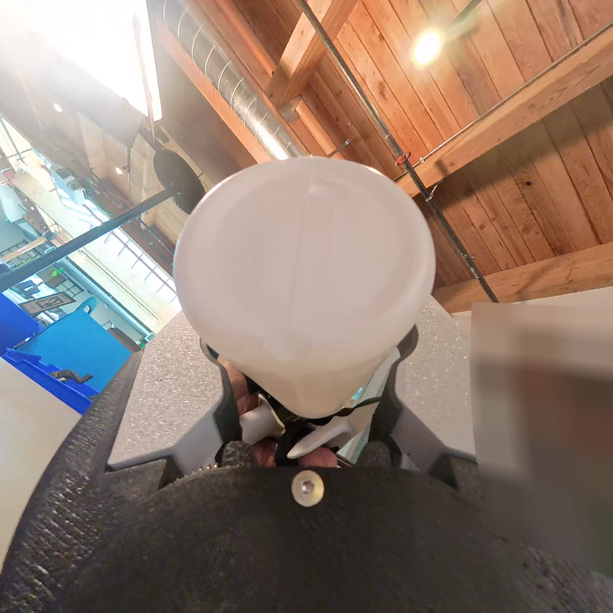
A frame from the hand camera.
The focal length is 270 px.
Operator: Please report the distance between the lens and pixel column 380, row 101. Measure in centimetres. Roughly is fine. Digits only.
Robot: 211
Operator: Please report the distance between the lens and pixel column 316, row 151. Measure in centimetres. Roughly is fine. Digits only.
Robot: 261
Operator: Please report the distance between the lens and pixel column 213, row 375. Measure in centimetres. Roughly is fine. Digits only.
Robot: 8
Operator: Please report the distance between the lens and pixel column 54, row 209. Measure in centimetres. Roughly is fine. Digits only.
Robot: 490
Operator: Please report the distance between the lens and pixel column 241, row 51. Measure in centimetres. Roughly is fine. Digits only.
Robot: 236
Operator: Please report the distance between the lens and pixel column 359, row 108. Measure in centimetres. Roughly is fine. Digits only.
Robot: 223
